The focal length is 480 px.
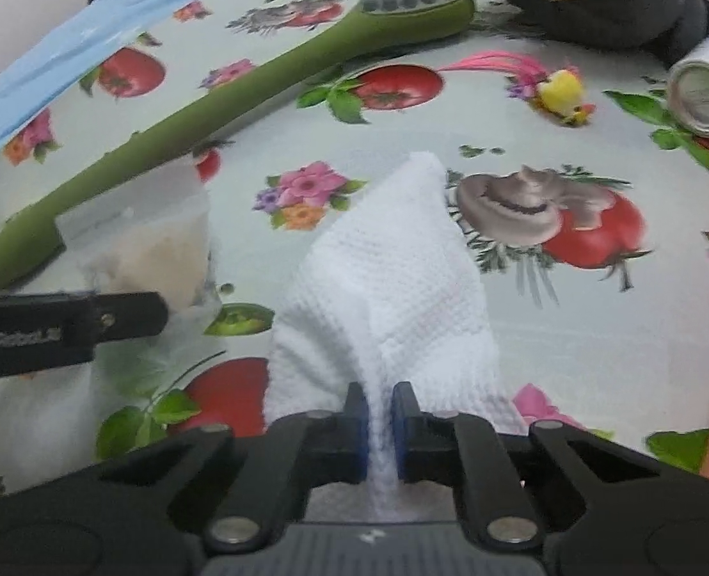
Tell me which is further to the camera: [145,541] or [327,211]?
[327,211]

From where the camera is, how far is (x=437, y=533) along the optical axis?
62mm

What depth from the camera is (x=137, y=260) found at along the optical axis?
0.200 meters

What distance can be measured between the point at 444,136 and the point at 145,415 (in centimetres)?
22.6

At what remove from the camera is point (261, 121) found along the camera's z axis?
31.5 cm

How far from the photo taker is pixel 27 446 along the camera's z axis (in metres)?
0.183

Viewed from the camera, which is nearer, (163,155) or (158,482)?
(158,482)

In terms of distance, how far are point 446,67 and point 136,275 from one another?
10.47 inches

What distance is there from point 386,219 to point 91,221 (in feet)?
0.472

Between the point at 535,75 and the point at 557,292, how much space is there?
0.195 m

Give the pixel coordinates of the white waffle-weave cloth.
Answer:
[400, 274]

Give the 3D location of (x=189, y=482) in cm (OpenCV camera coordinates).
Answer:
(-2.8, 3.3, 7.3)

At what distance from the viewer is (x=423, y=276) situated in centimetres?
18.2

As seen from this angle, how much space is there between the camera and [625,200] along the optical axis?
22.8 centimetres

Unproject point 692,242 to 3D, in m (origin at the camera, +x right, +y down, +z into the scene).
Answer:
(0.177, -0.024, 0.203)

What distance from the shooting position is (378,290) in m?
0.173

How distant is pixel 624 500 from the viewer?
0.061m

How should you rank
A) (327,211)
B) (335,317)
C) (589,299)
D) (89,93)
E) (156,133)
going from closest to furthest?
(335,317), (589,299), (327,211), (156,133), (89,93)
